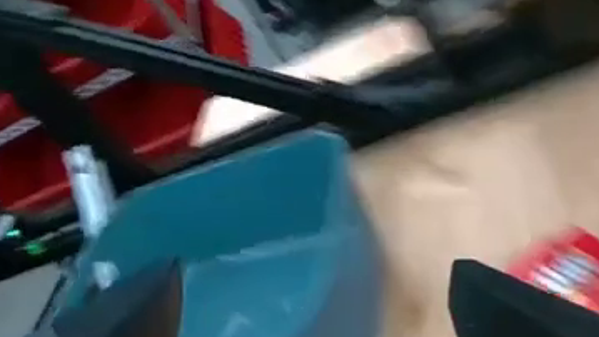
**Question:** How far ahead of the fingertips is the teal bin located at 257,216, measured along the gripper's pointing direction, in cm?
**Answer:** 25.0 centimetres.

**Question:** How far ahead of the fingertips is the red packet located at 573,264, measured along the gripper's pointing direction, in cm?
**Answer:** 13.0 centimetres.

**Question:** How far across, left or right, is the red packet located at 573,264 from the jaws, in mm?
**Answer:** Right 133 millimetres.

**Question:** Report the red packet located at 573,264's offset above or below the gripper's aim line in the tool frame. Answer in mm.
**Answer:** Down 69 millimetres.

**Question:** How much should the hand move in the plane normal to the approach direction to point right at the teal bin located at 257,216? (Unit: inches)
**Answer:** Left 0.8 inches, down 3.8 inches.

